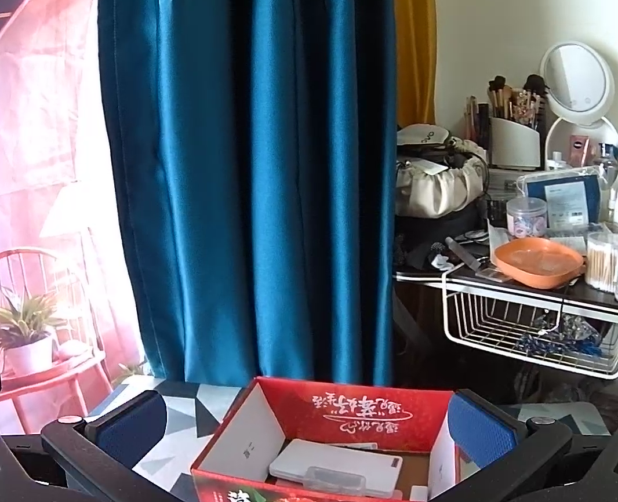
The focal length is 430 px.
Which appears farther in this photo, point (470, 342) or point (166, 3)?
point (470, 342)

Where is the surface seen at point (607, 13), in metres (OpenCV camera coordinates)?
(0.758, -0.636, 0.791)

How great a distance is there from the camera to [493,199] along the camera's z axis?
2.870 feet

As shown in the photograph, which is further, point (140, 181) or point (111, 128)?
point (140, 181)

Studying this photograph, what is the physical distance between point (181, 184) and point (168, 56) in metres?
0.200

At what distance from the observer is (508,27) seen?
0.935m

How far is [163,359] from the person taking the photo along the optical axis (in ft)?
2.818

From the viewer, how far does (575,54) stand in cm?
83.0

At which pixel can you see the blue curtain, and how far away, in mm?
(258,147), 656 mm

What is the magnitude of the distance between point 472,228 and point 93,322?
3.243ft

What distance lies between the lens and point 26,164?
889 millimetres

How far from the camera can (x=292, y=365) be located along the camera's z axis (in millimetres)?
790

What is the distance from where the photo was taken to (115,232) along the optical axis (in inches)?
43.21

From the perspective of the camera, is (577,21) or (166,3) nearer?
(166,3)

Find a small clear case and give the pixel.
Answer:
[328, 480]

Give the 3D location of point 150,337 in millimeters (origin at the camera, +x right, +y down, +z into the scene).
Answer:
(-320, 169, 822)

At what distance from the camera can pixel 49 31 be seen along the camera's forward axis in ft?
2.833

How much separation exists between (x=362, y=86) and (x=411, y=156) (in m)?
0.176

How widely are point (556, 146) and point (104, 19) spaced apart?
991mm
